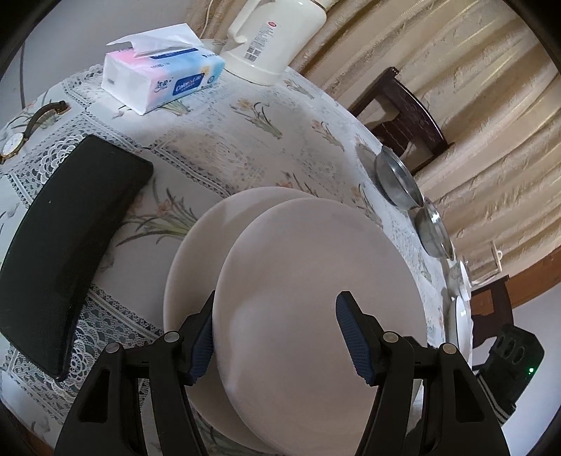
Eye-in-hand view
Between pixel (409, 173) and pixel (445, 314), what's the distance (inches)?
In the real scene, pixel (409, 173) and pixel (445, 314) are separated by 13.0 inches, point to point.
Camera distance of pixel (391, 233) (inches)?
The camera sees pixel (391, 233) at a depth of 12.7 inches.
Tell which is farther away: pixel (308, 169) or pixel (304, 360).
Between pixel (308, 169) and pixel (304, 360), the one lying at greater depth is pixel (308, 169).
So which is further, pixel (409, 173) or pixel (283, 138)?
Of pixel (409, 173) and pixel (283, 138), the one with the larger depth is pixel (409, 173).
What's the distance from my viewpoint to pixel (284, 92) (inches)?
The range from the camera to pixel (284, 92) is 13.2 inches.
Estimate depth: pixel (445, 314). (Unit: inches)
Pixel (445, 314) sits 14.1 inches from the camera.
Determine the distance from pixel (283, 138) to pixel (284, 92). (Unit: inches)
The Euclidean distance from pixel (283, 138) to pixel (284, 92) measures 6.4 inches.
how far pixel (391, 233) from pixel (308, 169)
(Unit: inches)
The estimated distance from pixel (308, 169) to pixel (391, 233) is 7.0 inches.
